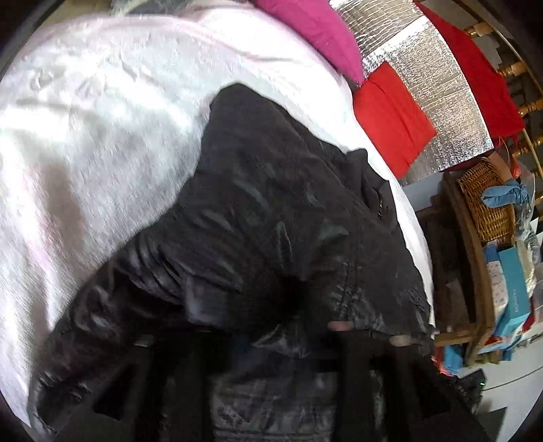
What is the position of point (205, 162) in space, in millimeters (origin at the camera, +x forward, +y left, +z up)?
(118, 40, 44)

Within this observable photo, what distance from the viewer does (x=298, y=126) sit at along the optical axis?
213mm

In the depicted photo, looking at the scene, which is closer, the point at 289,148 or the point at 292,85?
the point at 289,148

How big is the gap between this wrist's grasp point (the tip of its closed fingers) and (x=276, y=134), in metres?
0.111

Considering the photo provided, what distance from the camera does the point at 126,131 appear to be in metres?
0.111

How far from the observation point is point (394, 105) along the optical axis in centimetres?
57.7

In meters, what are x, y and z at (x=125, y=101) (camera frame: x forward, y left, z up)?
(0.114, 0.120, 0.109)

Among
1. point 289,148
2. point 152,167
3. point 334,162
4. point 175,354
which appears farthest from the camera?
point 334,162

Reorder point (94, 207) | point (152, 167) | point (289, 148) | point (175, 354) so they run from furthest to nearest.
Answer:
1. point (289, 148)
2. point (152, 167)
3. point (94, 207)
4. point (175, 354)

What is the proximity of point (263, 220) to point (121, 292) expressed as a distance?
0.082m

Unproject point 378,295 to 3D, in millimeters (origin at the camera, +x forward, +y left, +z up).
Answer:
(140, -83, -47)

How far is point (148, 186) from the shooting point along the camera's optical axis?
114 millimetres

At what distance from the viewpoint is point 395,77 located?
0.541 m

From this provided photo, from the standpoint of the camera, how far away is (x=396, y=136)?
2.017 feet

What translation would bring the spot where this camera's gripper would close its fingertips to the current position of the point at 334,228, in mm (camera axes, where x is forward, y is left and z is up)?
(5, -43, 38)

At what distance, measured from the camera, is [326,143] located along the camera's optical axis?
0.267 metres

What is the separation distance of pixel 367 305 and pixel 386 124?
2.387ft

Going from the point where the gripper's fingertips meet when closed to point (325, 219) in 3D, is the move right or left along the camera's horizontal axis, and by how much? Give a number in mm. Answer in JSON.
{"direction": "right", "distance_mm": 37}

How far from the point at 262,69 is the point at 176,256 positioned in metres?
0.385

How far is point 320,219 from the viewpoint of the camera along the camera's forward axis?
13.2cm

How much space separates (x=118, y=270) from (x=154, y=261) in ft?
0.074

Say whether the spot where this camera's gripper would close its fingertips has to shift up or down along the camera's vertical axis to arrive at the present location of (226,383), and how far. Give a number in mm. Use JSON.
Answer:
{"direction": "down", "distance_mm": 49}

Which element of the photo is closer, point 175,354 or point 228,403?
point 175,354

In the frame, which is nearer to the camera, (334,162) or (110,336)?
(110,336)

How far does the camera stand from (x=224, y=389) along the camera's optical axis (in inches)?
3.60

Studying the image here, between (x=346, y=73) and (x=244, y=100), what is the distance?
1.154ft

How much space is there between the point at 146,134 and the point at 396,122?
818 mm
